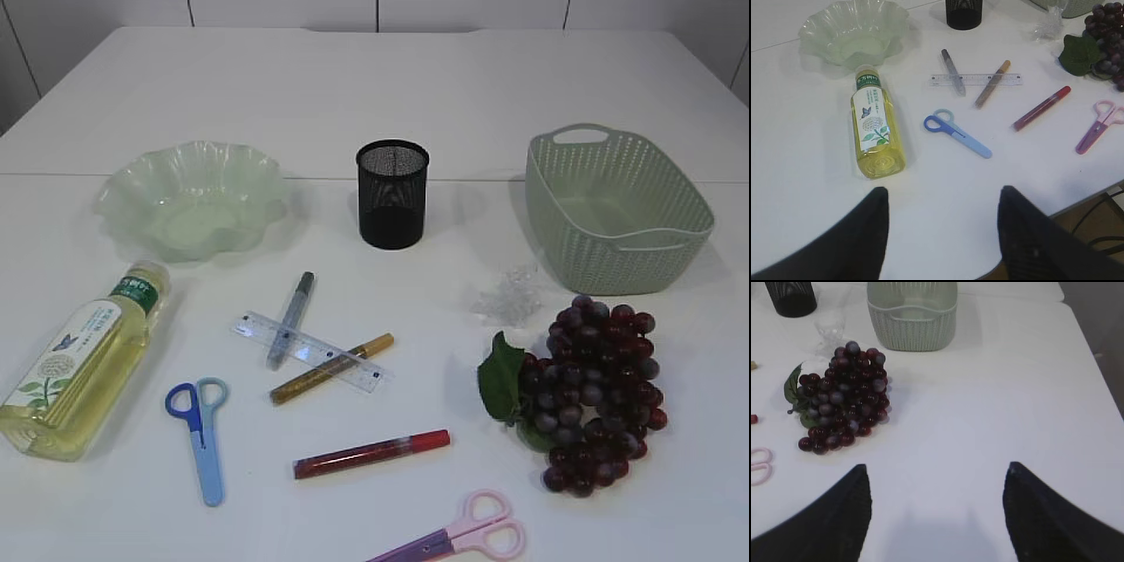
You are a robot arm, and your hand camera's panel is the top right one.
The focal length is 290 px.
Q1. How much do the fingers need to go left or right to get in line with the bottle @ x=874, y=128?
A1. Something like 89 mm left.

